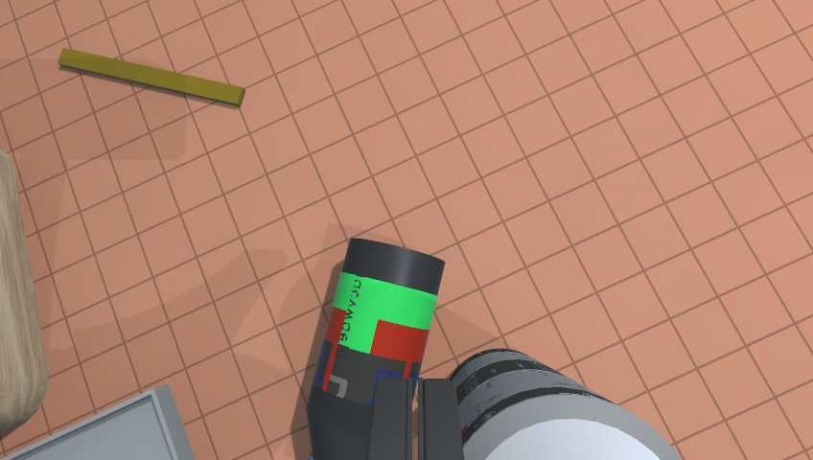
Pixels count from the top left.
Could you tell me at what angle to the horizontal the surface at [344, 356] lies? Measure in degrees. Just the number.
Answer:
21
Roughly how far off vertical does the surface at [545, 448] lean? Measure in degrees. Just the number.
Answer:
90
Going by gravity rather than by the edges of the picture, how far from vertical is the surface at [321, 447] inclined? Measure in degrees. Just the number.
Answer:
52
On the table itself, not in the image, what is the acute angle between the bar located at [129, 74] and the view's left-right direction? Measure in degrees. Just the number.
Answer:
15
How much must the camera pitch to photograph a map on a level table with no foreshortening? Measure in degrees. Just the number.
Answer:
10
